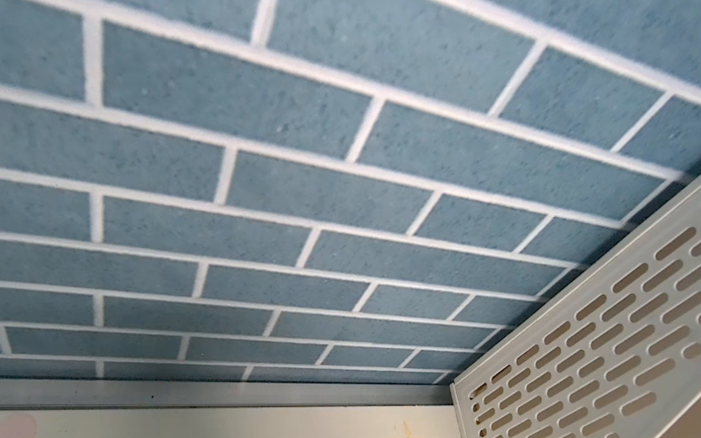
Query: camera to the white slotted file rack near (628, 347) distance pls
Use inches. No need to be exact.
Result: 12 in
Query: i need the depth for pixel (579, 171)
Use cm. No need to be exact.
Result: 29 cm
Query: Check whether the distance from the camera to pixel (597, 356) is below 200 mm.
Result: no
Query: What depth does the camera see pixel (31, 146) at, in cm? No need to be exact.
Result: 19 cm
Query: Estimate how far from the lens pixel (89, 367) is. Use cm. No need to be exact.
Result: 31 cm
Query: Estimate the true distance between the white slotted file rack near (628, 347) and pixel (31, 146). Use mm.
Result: 378 mm
